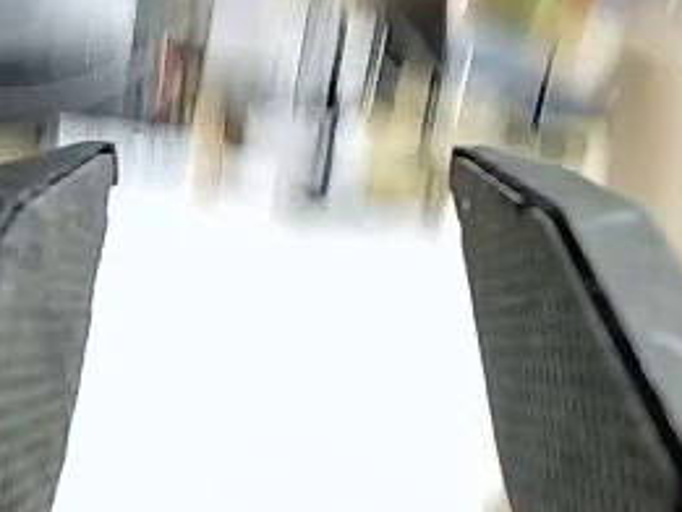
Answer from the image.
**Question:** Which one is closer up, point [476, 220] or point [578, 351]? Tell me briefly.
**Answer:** Pretty sure it's point [578, 351].

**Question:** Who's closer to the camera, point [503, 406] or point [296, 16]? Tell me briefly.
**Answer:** It looks like point [503, 406] is nearer.

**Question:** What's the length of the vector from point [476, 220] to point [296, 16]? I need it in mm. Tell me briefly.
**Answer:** I'd say 537 mm.

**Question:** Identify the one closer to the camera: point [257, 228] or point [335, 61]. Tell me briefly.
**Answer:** That would be point [257, 228].

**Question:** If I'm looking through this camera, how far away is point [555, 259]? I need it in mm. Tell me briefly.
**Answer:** That's 68 mm.

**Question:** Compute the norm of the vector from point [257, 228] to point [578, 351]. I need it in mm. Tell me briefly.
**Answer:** I'd say 419 mm.

